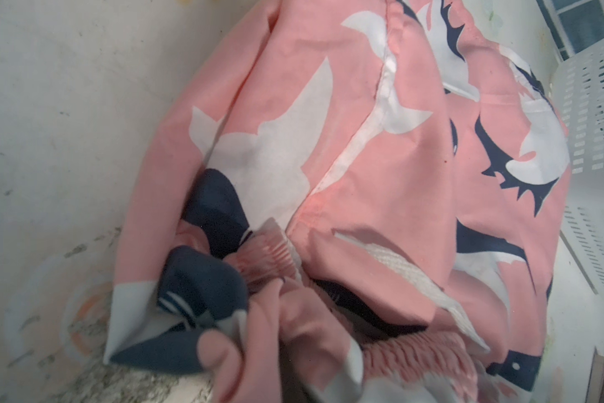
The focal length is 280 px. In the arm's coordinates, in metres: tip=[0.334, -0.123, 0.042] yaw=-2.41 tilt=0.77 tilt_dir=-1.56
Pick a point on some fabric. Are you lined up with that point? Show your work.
Fabric: pixel (344, 216)
Where the gripper would land, going straight down: (225, 311)
Offset right in the picture: about 0.048 m
Offset up in the picture: about 0.038 m
Picture right, in the arm's axes = (cos(yaw), sin(yaw)) = (cos(-2.41), sin(-2.41)) = (-0.744, -0.668)
Picture up, in the arm's axes = (-sin(yaw), cos(yaw)) = (0.668, -0.744)
Move = offset right * picture right + offset up * picture up = 0.048 * (-0.744, -0.668) + 0.038 * (0.668, -0.744) = (-0.010, -0.060) m
New position = tip + move = (0.334, -0.123) + (-0.010, -0.060) = (0.324, -0.183) m
Length of the move = sqrt((-0.010)^2 + (-0.060)^2) = 0.061 m
Lined up (within 0.02 m)? 0.061 >= 0.02, so no
